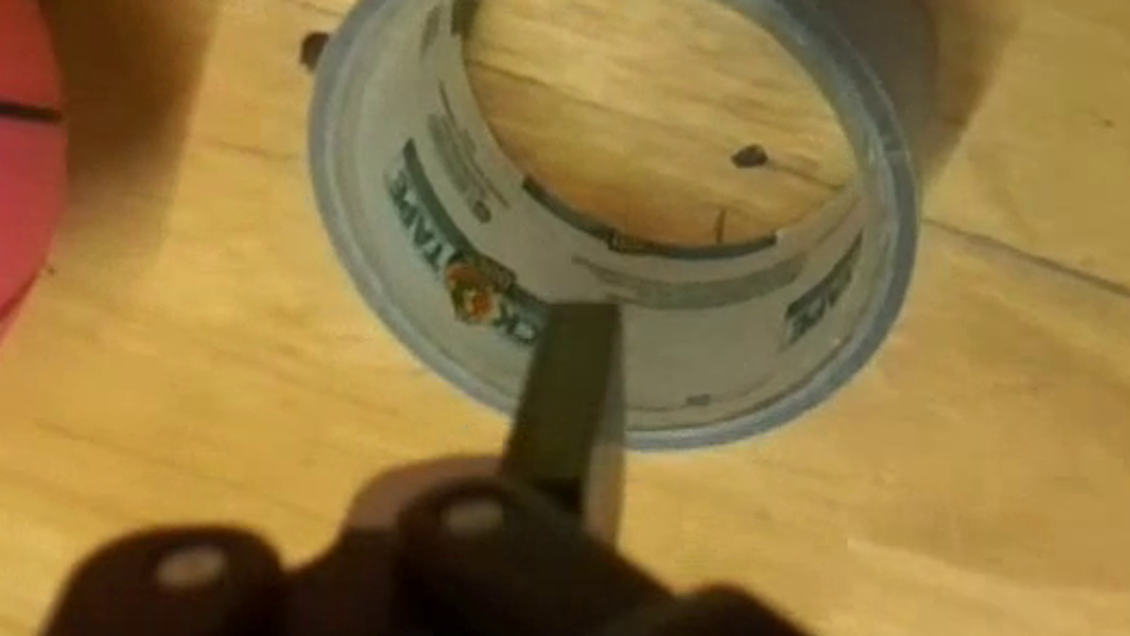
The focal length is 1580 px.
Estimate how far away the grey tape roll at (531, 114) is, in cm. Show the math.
Real size ≈ 8.6 cm
Opposite edges: (316, 86), (921, 167)
Size in the image = sqrt((921 - 316)^2 + (167 - 86)^2) = 610 px
Depth = focal length * real size / size in the image = 1580 * 8.6 / 610 = 22.3 cm
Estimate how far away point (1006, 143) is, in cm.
26.8
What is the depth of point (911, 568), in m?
0.32
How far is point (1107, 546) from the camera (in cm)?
30.9
